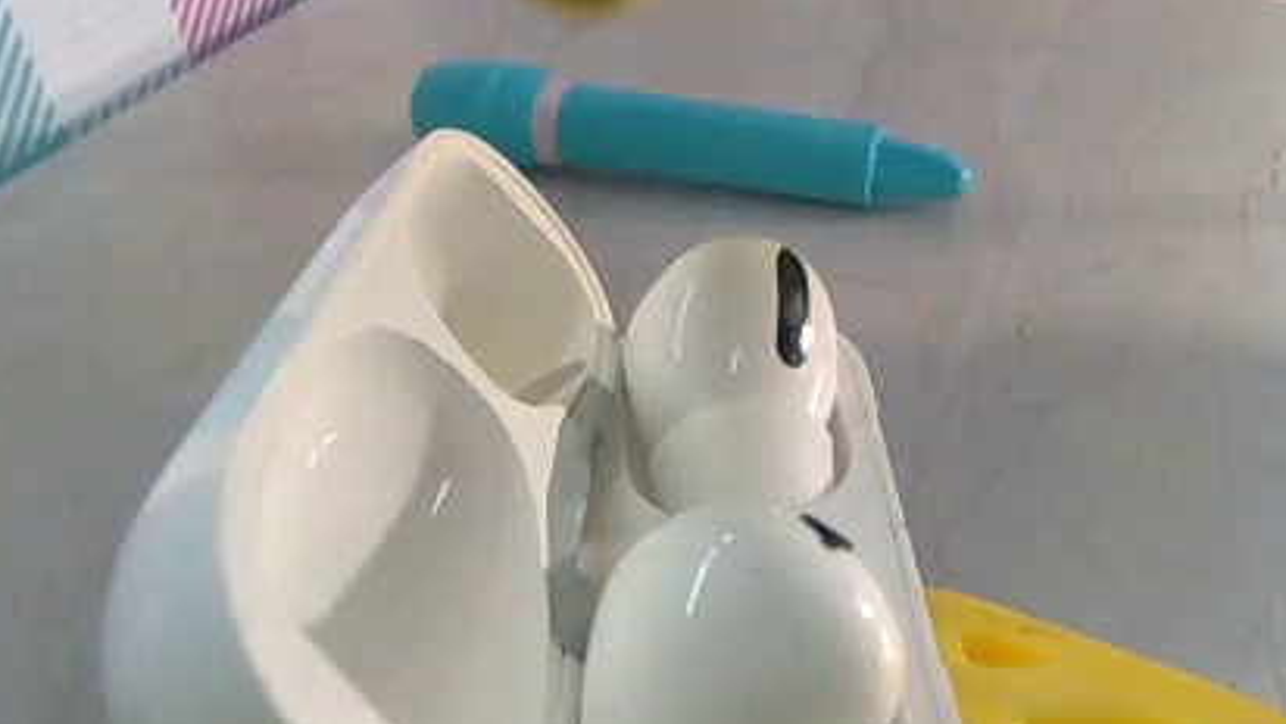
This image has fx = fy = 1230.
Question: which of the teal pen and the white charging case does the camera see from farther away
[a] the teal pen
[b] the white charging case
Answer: a

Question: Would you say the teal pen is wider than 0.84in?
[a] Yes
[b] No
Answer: a

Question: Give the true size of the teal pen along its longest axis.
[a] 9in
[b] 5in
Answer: a

